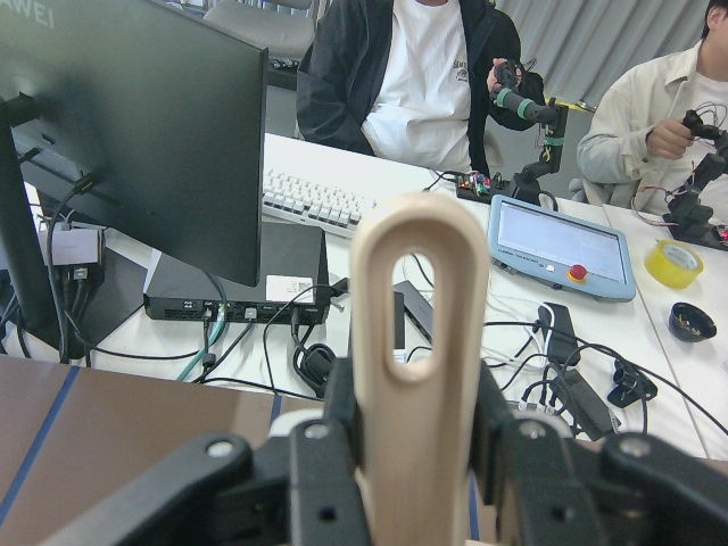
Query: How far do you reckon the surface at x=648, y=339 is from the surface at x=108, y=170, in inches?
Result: 39.3 inches
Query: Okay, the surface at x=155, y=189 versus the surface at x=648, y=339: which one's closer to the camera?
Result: the surface at x=155, y=189
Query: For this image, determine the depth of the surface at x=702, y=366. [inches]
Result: 40.2 inches
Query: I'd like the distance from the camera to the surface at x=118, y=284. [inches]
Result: 33.3 inches
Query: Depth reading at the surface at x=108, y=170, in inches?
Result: 25.1 inches
